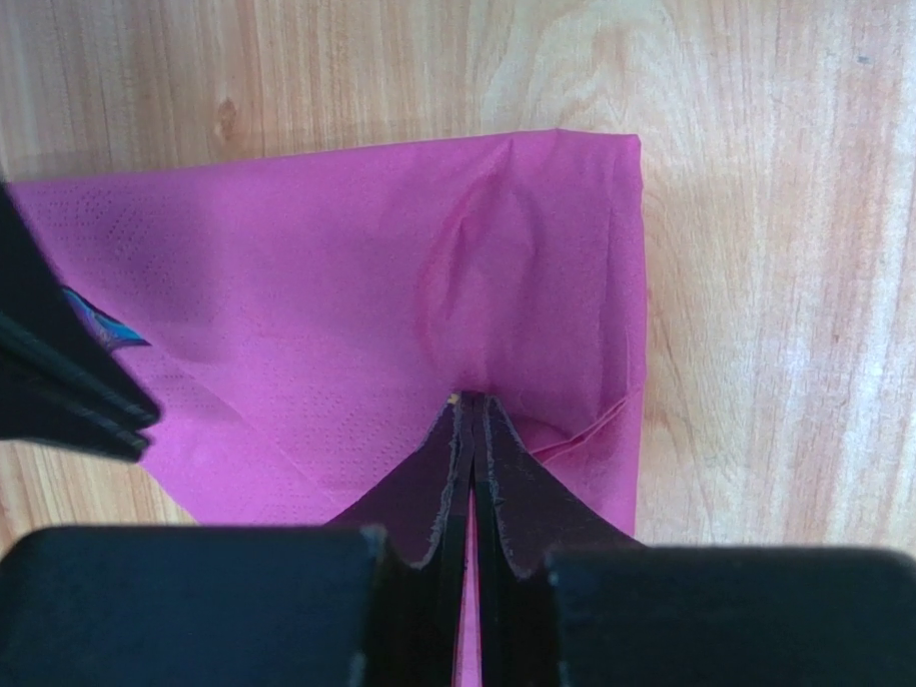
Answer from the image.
How big is the gap between the gripper tips and the magenta paper napkin near <323, 297>?
1: 70mm
2: 44mm
-> 2
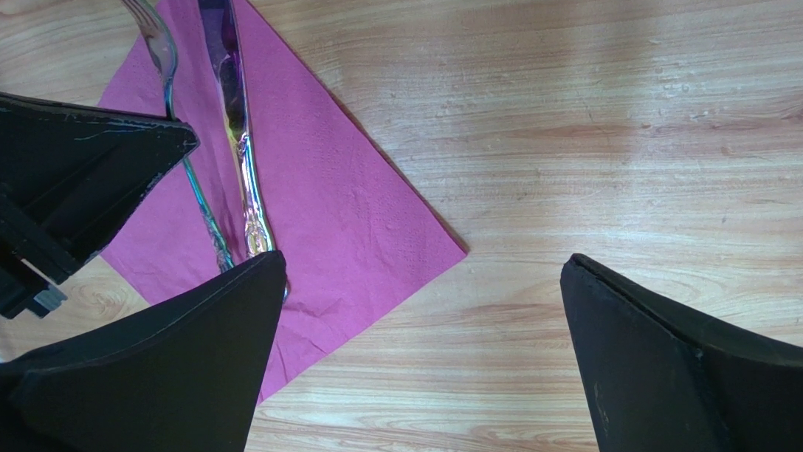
How big is the gap between the gripper tips and the knife near <229, 109>?
1: 345mm
2: 1592mm
3: 161mm
4: 741mm
-> 3
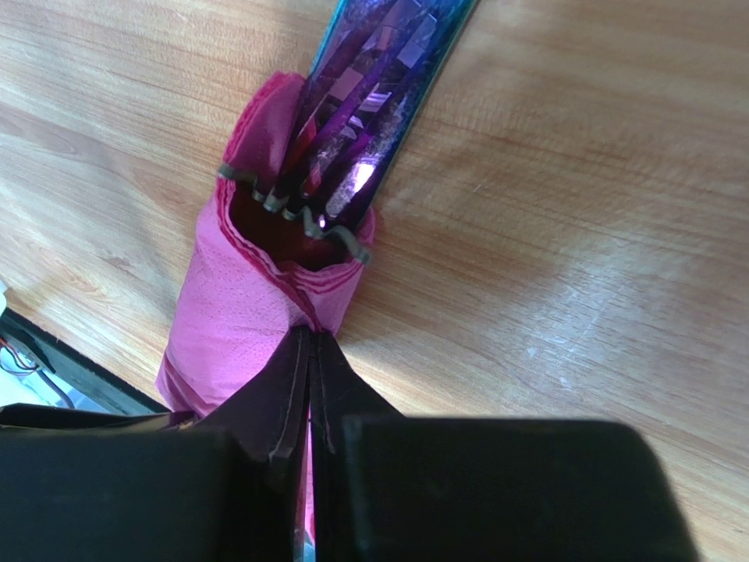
How big is the gap between the gripper tips and the shiny purple utensils near <369, 83>?
1: 59mm
2: 40mm
3: 87mm
-> 3
